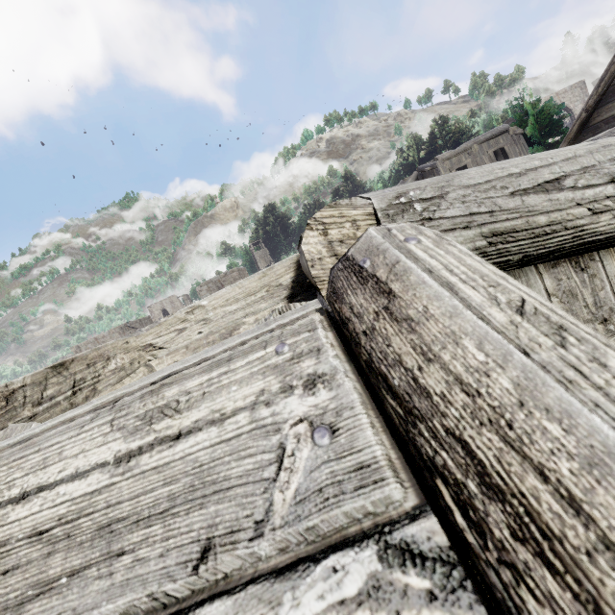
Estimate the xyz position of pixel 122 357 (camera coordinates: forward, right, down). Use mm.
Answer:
(3133, -1885, 514)

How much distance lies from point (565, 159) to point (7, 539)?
1.97 metres

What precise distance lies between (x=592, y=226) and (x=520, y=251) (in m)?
0.25

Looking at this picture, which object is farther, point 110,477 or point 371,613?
point 110,477

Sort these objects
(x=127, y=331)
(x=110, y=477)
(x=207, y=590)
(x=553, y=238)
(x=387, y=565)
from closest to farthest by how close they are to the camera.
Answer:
(x=387, y=565) < (x=207, y=590) < (x=110, y=477) < (x=553, y=238) < (x=127, y=331)

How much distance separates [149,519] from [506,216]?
132cm

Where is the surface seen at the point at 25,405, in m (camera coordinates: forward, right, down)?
(2.03, -1.86, 0.65)

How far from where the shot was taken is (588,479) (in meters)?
0.36

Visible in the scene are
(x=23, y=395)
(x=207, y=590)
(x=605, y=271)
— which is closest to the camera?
(x=207, y=590)

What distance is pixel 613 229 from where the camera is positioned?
109cm

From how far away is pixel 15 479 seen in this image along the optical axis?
0.87m

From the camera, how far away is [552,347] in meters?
0.47

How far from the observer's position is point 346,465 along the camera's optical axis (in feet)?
1.87

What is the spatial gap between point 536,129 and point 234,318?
26659 millimetres

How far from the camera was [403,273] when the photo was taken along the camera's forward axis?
70 cm

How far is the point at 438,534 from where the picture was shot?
45 cm

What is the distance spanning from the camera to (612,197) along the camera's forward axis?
105 centimetres

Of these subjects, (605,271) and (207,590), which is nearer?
(207,590)

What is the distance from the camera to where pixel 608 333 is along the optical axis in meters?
1.20

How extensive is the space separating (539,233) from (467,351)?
32.5 inches

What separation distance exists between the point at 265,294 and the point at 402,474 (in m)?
2.99

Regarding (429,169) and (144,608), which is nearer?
(144,608)

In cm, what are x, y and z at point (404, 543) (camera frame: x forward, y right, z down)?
(46, 14, 35)
